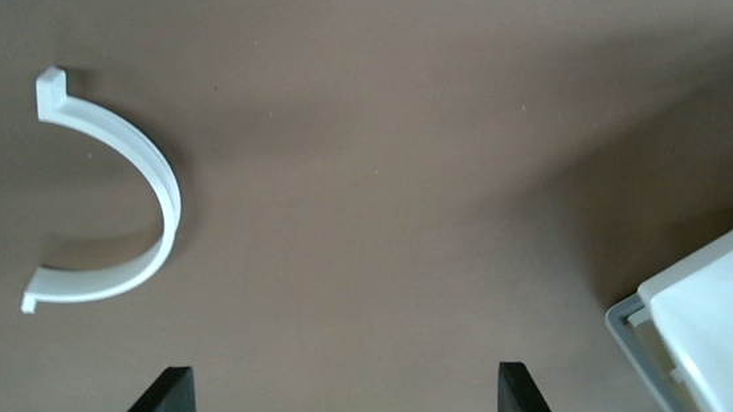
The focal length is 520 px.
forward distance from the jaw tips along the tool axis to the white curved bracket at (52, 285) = 22.0 cm
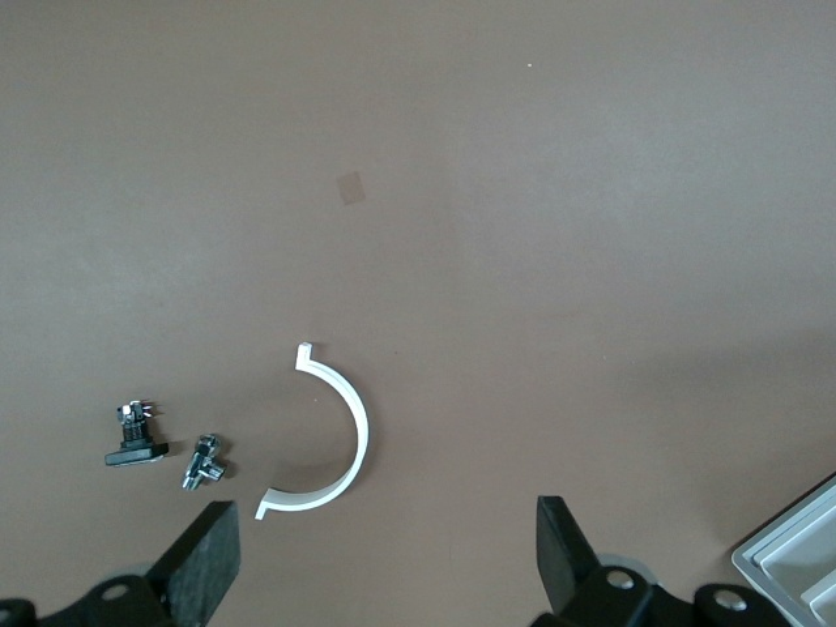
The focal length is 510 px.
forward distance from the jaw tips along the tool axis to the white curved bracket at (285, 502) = 35.9 cm
